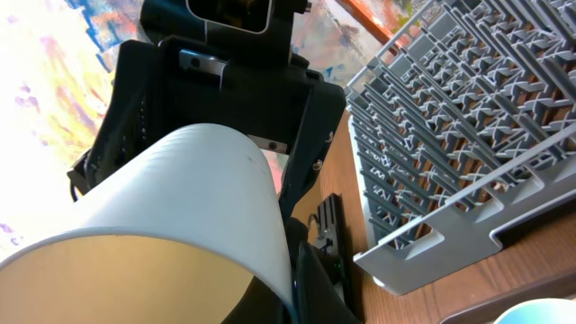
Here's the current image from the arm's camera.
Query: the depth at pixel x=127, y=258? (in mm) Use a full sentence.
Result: The camera is separated from pixel x=127, y=258 by 101 millimeters.
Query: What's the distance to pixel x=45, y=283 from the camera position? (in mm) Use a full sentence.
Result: Measured from the camera, pixel x=45, y=283 is 77 millimeters away.
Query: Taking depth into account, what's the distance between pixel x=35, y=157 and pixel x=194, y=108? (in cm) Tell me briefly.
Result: Straight-line distance, pixel x=35, y=157 to pixel x=194, y=108: 125.5 centimeters.
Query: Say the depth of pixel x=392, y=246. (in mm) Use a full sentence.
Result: Pixel x=392, y=246 sits 364 millimeters from the camera.
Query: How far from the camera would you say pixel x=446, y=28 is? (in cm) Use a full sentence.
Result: In camera coordinates, pixel x=446, y=28 has a depth of 61.7 centimeters.
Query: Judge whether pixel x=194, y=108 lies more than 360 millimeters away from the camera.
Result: no
